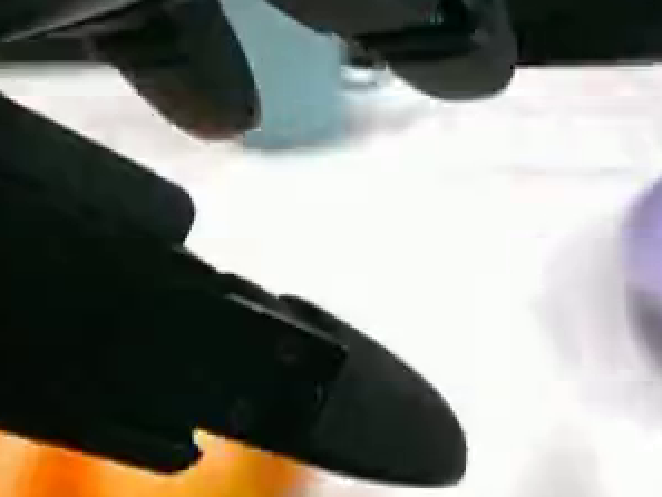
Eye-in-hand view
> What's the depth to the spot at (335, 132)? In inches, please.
20.6
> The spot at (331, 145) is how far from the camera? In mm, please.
512
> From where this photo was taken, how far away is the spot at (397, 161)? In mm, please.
490
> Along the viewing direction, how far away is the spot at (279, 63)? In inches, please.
19.1
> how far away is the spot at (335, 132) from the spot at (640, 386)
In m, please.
0.262
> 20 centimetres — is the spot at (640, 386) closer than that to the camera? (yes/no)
no
